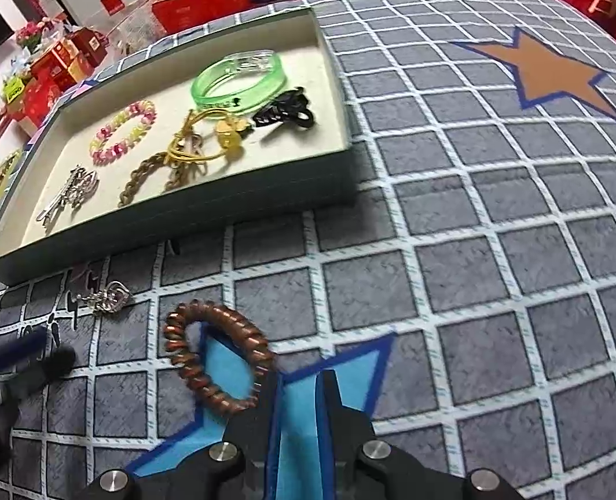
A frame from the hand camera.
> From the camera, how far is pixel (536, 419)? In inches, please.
4.2 inches
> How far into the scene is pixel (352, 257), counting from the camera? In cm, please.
16.3 centimeters
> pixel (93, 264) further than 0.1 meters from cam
yes
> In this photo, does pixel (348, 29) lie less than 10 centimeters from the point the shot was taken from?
no
